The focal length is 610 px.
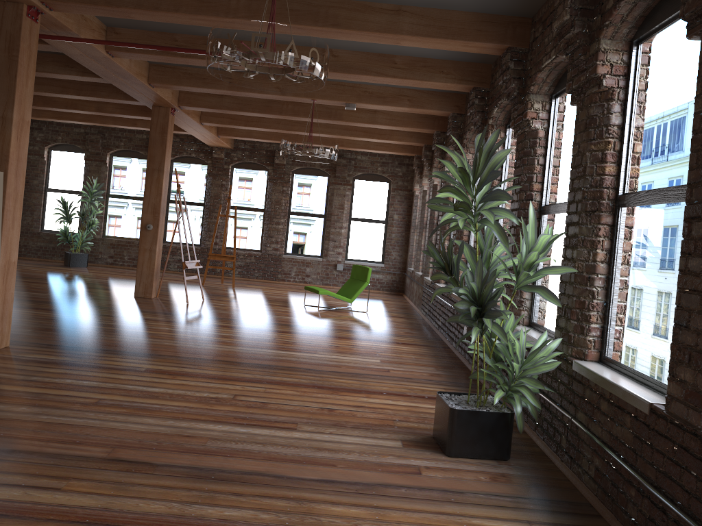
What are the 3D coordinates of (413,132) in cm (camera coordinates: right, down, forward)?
(115, -189, 1122)

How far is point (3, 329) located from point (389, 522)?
4270mm

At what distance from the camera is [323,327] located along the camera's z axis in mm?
8463

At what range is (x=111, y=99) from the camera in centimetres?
976

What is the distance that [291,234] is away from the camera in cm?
1474

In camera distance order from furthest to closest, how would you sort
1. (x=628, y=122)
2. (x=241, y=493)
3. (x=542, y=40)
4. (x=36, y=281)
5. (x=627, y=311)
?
(x=36, y=281) > (x=542, y=40) > (x=628, y=122) > (x=627, y=311) > (x=241, y=493)

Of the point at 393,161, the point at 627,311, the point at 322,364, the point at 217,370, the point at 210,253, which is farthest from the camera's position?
the point at 393,161

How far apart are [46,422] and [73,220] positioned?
475 inches

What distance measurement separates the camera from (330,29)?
536cm

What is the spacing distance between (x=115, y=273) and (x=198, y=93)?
530 centimetres

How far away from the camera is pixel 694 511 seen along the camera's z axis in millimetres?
2418

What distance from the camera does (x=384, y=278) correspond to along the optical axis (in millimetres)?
14605

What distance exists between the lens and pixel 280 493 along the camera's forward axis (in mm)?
3061

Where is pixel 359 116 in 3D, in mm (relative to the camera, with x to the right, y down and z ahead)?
(138, -1898, 9746)

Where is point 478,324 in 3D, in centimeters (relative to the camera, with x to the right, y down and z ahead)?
(80, 56, 380)

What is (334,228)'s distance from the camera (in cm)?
1460

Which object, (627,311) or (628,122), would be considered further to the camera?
(628,122)

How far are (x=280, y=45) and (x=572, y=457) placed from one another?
305 centimetres

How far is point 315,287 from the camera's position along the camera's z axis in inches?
411

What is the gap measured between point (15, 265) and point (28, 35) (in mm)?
2085

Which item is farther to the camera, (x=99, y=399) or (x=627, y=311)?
(x=99, y=399)

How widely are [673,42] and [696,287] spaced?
1530mm
